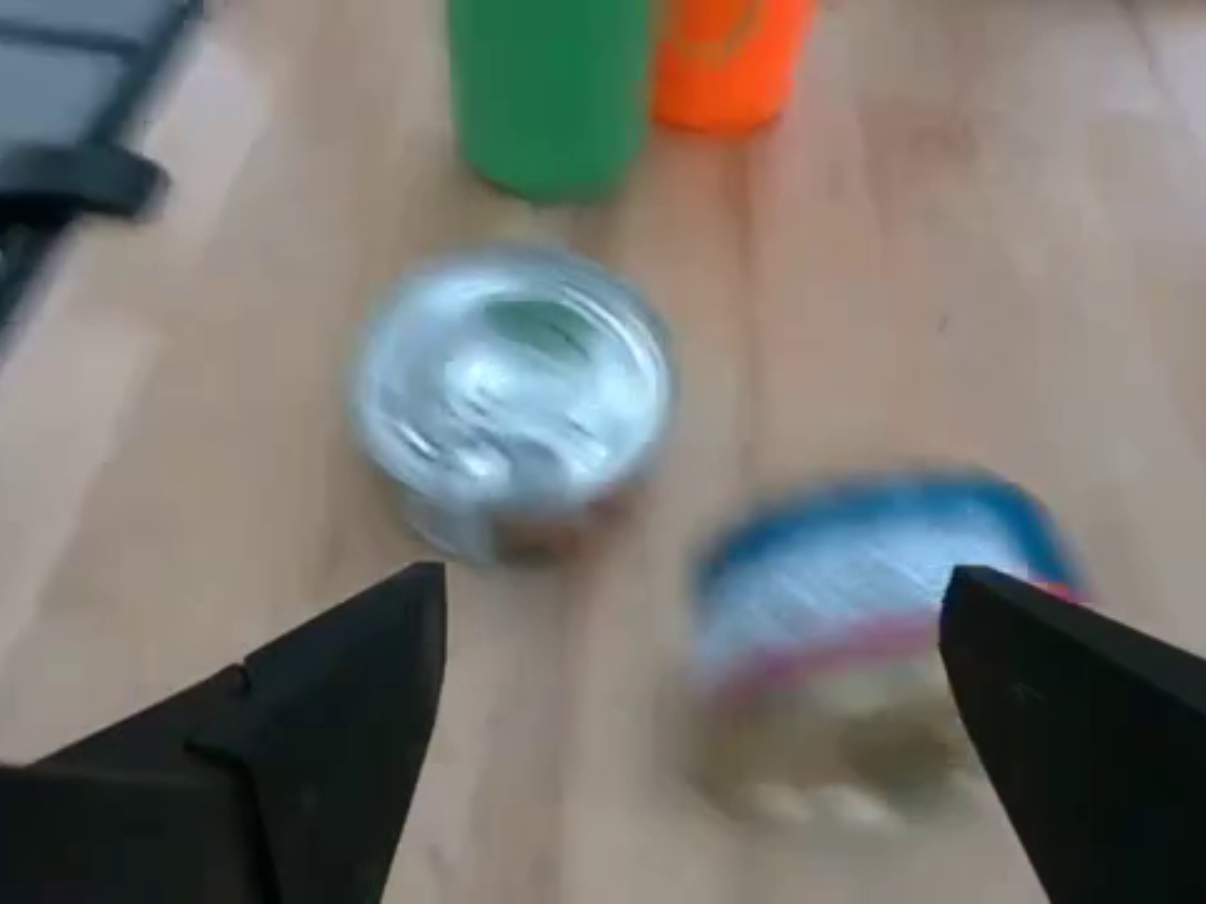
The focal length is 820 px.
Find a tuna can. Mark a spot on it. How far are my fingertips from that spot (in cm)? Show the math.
Where the fingertips would meet: at (689, 593), depth ~ 10.9 cm
Tuna can: at (513, 375), depth ~ 20.5 cm
Forward = object depth - fingertip depth = 20.5 - 10.9 = 9.6 cm
Right of the fingertips ~ -3.5 cm
Down from the fingertips ~ -3.8 cm
Distance = sqrt(forward**2 + right**2 + down**2) = sqrt(9.6**2 + (-3.5)**2 + (-3.8)**2) = 10.9 cm
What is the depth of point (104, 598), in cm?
20.2
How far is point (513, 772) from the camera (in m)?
0.188
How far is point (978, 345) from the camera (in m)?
0.269
